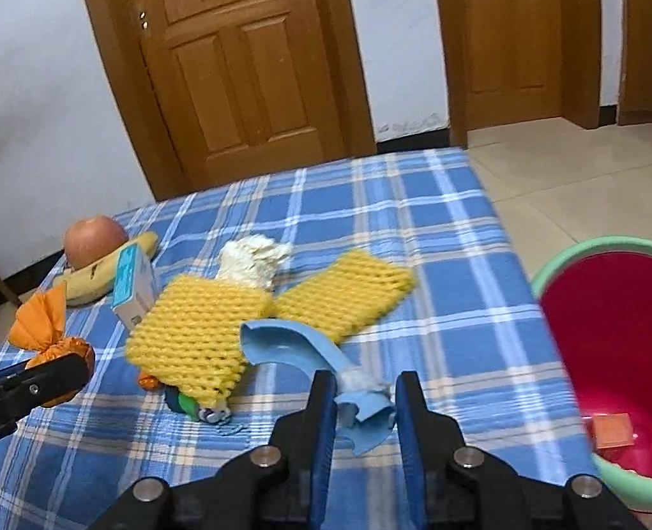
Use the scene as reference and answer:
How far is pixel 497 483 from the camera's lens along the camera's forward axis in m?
0.06

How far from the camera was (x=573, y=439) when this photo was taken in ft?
0.51

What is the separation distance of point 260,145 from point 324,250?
160.0 cm

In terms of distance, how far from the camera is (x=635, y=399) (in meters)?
0.34

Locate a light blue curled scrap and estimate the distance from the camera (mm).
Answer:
(299, 345), 149 mm

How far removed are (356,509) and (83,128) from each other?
1.71m

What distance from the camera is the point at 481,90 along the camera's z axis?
178.5cm

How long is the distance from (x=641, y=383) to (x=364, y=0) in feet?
4.99

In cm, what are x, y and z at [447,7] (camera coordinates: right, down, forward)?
(47.8, -108.9, 132.5)

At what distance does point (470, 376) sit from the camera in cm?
20.6

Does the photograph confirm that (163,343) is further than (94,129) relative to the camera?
No

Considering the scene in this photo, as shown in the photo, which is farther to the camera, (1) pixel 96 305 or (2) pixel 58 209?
(2) pixel 58 209

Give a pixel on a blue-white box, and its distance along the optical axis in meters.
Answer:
[136,285], 0.276 meters

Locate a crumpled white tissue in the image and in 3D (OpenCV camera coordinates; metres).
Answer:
(251, 259), at (-0.054, -0.004, 0.280)

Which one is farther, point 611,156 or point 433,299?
point 611,156

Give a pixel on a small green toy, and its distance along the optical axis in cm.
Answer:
(200, 406), 20.9 cm

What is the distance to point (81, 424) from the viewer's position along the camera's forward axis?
0.780ft

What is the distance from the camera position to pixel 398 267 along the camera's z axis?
27.3cm

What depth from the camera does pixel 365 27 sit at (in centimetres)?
134.0

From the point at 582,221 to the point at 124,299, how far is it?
1383 mm

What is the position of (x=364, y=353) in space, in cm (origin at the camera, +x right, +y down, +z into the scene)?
(2.4, 5.5, 23.9)
